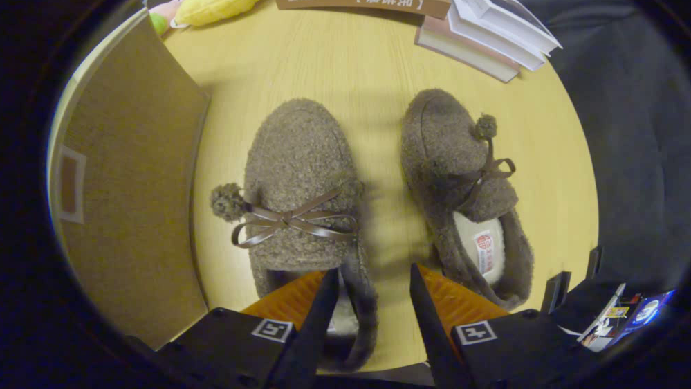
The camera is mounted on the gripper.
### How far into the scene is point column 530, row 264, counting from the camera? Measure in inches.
5.1 in

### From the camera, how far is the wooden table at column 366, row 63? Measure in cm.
23.0 cm

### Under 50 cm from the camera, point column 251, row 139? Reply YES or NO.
YES

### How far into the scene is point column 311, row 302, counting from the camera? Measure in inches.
4.0 in

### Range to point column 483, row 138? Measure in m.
0.142 m

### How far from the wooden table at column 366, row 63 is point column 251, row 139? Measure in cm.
16.8 cm

